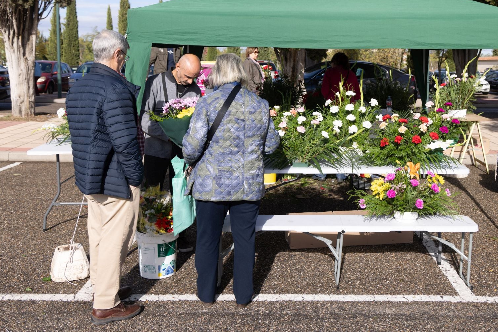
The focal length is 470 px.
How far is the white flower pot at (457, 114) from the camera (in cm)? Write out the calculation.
Endpoints: (447, 114), (466, 113)
Physical size ≈ 28.2 cm
Size in the image = √((466 − 447)² + (114 − 113)²) = 19 px
Distance = focal length × physical size / size in the image = 470 × 28.2 / 19 = 697.6 cm
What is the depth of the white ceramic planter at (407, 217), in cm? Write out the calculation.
Endpoints: (393, 215), (418, 216)
Physical size ≈ 20.3 cm
Size in the image = √((418 − 393)² + (216 − 215)²) = 25 px
Distance = focal length × physical size / size in the image = 470 × 20.3 / 25 = 381.6 cm
